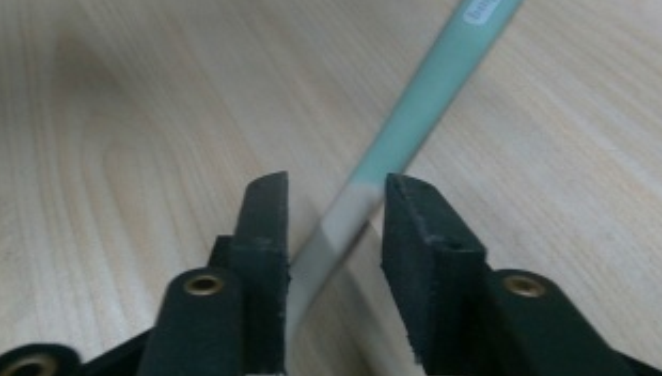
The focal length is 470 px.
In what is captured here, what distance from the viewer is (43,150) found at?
129 mm

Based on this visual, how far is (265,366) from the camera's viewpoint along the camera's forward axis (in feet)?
0.24

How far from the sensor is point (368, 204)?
117mm

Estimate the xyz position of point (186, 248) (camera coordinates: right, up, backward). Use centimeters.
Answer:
(-3.6, -1.5, -11.4)

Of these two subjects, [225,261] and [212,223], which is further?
[212,223]

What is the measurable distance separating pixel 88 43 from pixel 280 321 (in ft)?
0.42

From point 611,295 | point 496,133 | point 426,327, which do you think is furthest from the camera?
point 496,133

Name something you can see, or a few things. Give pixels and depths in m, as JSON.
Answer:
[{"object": "mint-green utensil handle", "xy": [443, 65], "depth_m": 0.133}]

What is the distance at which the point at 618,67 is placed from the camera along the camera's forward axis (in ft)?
0.46

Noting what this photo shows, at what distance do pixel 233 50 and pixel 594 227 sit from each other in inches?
4.43

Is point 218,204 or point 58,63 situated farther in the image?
point 58,63

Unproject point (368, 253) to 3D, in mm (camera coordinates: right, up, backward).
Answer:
(9, -16, -114)

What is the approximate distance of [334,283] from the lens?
4.34 inches

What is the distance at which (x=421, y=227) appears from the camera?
7.6 cm

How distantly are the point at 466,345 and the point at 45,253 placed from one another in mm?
103

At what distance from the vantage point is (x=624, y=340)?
0.10 meters

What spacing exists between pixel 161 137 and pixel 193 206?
25 mm

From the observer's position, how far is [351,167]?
12.5cm
